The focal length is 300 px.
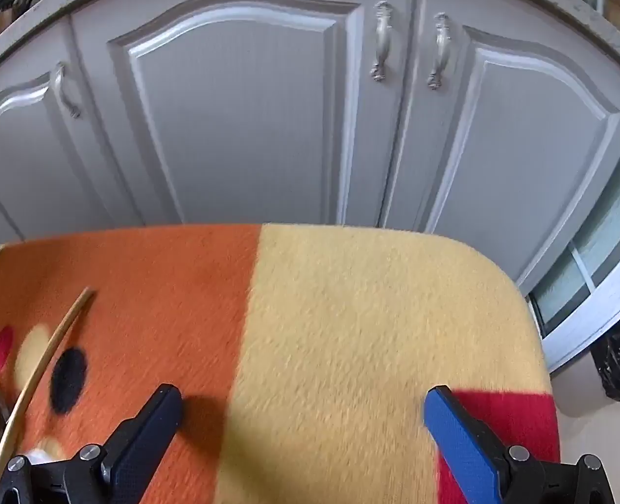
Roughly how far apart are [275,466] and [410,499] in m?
0.058

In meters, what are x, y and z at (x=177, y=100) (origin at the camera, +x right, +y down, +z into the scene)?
(-0.179, -0.221, 0.358)

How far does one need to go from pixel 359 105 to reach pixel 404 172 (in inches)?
5.10

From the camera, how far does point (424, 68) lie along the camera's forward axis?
0.309 metres

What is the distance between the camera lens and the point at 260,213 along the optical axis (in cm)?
52.4

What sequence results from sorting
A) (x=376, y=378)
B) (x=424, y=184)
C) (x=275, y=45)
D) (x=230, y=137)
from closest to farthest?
(x=376, y=378)
(x=275, y=45)
(x=230, y=137)
(x=424, y=184)

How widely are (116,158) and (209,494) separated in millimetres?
520

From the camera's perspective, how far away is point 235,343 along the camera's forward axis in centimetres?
13.1

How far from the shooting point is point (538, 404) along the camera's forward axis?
0.351 ft

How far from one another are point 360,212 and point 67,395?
47.9 cm

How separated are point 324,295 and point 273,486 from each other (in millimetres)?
92

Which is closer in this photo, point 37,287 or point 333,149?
point 37,287

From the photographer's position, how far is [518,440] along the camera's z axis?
96mm

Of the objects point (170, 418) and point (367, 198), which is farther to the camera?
point (367, 198)

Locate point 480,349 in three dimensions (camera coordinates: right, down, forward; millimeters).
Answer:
(87, 45, 129)

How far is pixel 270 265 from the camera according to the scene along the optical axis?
0.160 m

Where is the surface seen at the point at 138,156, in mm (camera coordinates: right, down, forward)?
(-278, -170, 427)

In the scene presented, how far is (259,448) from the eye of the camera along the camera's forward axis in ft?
0.328

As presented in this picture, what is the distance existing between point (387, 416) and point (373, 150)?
1.251ft

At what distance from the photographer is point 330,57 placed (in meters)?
0.315

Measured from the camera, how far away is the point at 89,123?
364 mm

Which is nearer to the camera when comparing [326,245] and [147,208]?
[326,245]

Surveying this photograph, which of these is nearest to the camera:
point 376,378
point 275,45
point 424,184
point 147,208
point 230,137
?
point 376,378
